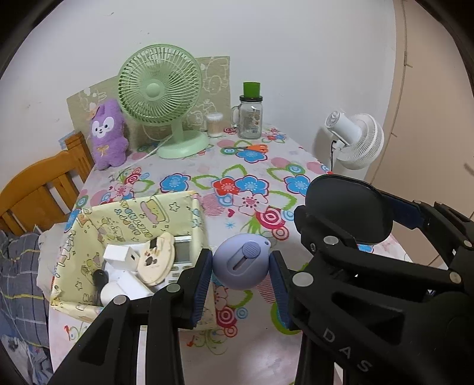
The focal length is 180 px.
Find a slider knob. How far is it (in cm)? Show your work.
Pixel: (251, 250)
Endpoints: (243, 253), (259, 245)
Apparent span = √((259 - 243)² + (253 - 245)²) = 18 px
Real span ≈ 1.2 cm
Distance = focal length · real span / apparent span = 180 · 1.2 / 18 = 12.0 cm
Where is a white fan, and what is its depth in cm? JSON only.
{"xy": [357, 141], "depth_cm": 63.9}
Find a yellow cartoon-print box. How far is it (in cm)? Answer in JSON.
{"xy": [139, 212], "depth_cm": 22.8}
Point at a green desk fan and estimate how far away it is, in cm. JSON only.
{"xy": [161, 98], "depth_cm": 33.0}
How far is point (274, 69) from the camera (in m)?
0.538
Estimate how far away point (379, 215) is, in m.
0.107
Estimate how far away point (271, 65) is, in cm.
52.5
